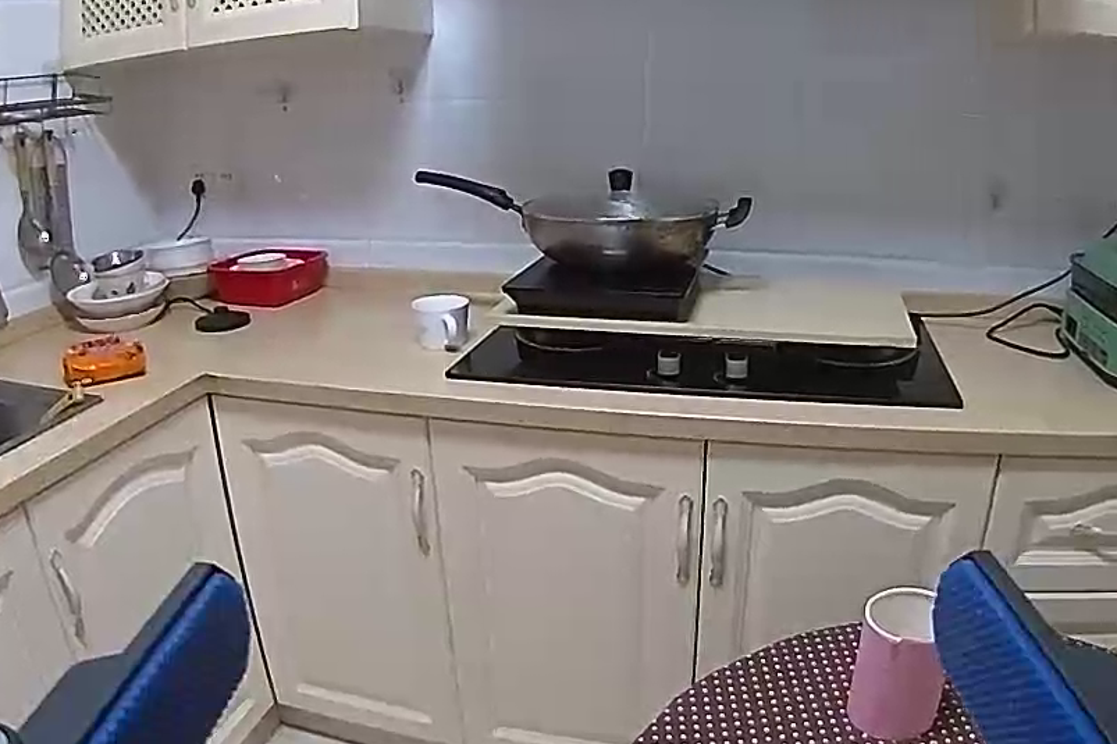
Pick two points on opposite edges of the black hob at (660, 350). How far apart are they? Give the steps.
True span ≈ 74.6 cm
Edge pixels: (482, 341), (944, 366)
Apparent span = √((944 - 482)² + (366 - 341)²) = 463 px
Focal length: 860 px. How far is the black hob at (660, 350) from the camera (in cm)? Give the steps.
Depth = focal length × true span / apparent span = 860 × 74.6 / 463 = 138.6 cm
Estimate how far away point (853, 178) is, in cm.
152.1
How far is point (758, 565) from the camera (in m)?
1.15
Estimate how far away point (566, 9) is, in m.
1.55
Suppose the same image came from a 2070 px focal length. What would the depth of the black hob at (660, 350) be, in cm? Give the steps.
Depth = focal length × true span / apparent span = 2070 × 74.6 / 463 = 333.5 cm
